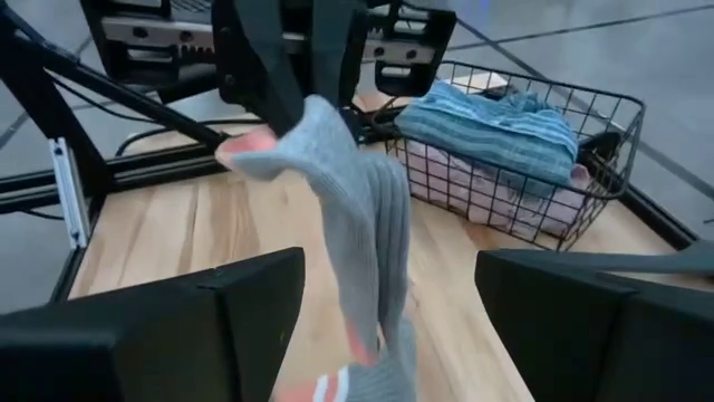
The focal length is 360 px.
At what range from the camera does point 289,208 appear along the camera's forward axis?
521 millimetres

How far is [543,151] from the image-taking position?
395 mm

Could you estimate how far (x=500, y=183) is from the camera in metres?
0.42

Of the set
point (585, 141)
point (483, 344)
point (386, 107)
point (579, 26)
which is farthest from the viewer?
point (579, 26)

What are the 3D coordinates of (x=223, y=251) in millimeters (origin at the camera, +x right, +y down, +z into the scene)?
(-172, 63, 470)

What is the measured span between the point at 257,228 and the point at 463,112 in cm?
30.7

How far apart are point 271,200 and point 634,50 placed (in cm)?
361.2

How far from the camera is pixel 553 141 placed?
39.7 cm

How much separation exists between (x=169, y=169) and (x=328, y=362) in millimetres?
415

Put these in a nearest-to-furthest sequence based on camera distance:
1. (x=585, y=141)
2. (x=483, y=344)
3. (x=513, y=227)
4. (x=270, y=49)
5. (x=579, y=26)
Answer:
(x=270, y=49)
(x=483, y=344)
(x=513, y=227)
(x=585, y=141)
(x=579, y=26)

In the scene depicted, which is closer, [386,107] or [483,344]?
[483,344]

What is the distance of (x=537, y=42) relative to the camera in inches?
122.84

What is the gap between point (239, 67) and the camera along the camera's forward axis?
0.17 metres

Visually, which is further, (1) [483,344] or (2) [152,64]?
(1) [483,344]

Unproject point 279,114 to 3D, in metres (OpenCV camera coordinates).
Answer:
(-0.034, -0.039, 0.158)

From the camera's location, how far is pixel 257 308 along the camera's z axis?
7.2 centimetres

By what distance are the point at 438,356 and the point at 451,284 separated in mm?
88

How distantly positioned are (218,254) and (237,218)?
0.07 m

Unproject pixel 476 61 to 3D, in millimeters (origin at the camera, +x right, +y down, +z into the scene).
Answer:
(954, -1117, 2865)

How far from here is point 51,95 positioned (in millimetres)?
460

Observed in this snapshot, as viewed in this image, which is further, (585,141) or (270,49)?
(585,141)

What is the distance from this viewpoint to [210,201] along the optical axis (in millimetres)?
542

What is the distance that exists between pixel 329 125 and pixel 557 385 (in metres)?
0.10
